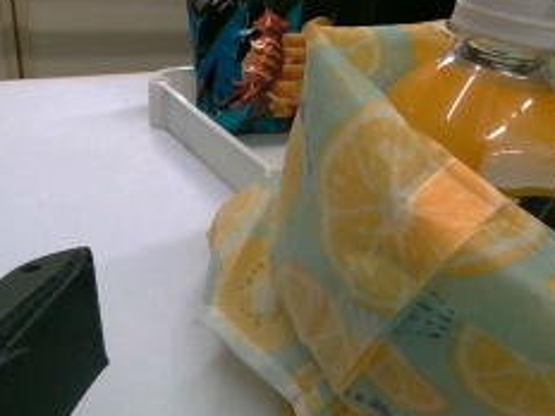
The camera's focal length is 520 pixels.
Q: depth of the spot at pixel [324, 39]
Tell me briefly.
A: I'd estimate 14.4 centimeters.
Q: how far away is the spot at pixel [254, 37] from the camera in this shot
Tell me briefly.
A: The depth is 38.6 centimeters.
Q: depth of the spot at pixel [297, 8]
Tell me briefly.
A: 39.4 centimeters or so.
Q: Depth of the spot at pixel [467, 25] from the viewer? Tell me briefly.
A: Roughly 14.4 centimeters.
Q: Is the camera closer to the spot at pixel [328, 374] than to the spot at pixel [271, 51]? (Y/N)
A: Y
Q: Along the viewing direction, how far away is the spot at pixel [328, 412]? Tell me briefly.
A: Around 16.3 centimeters.
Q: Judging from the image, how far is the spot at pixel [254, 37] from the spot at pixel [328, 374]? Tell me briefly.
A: Approximately 29.6 centimeters.
